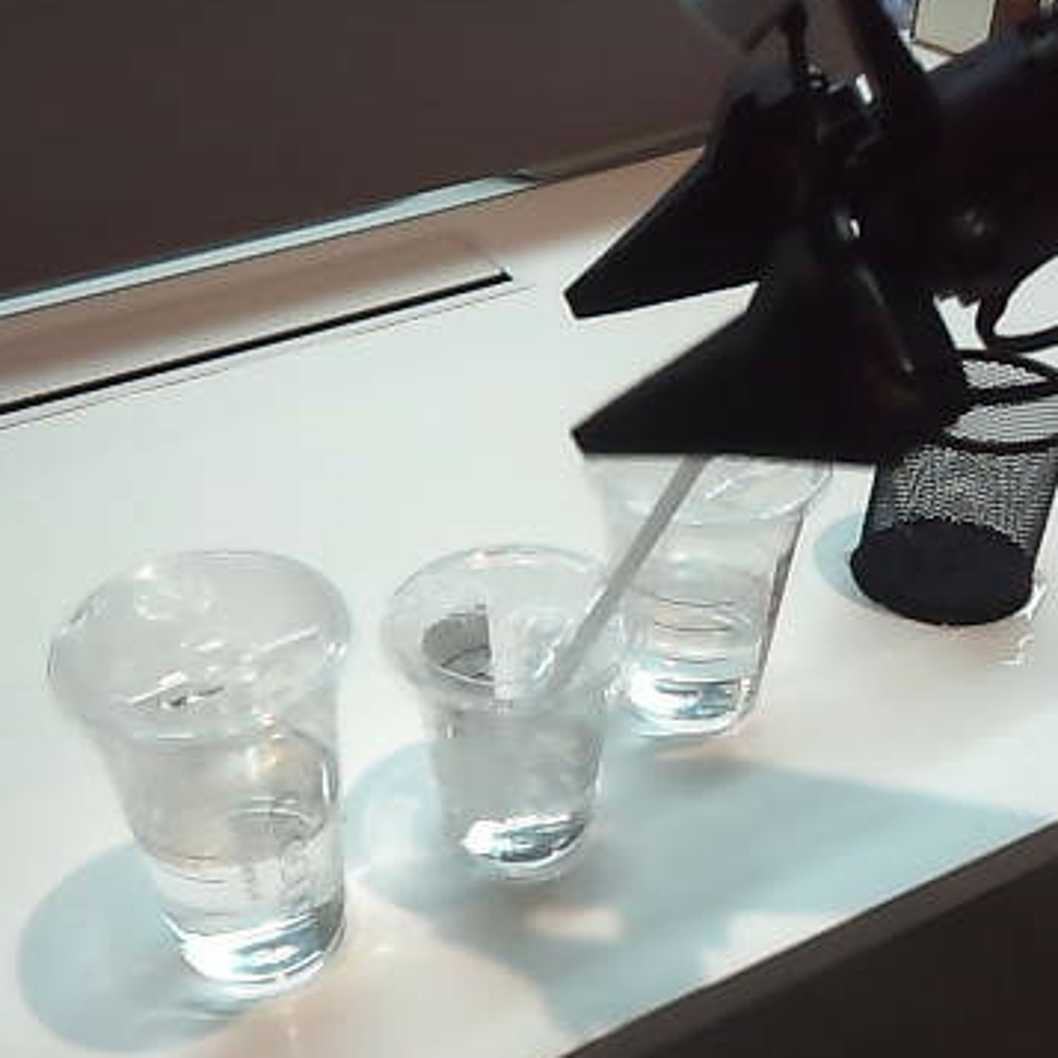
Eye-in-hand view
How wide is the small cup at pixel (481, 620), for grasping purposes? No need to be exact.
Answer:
~7cm
